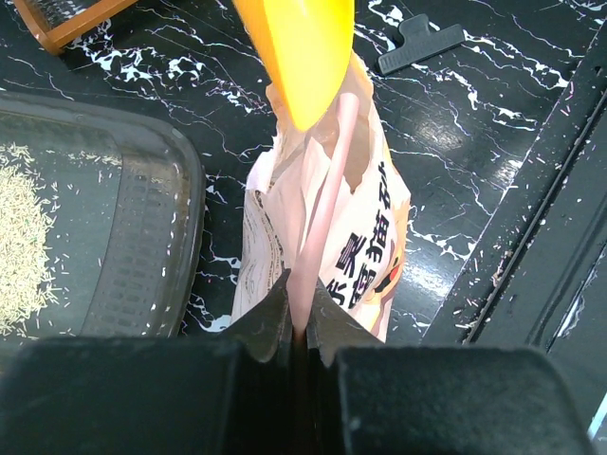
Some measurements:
Where along the depth axis is point (457, 28), counting from the camera (m)? Round it. Return JSON.

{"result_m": 0.40}

how far between point (574, 310) and point (229, 249)
Answer in m. Round it. Return JSON.

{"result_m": 0.34}

How far away does point (101, 46) sit from the point where this was shot (m)? Round it. Return JSON.

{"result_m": 0.44}

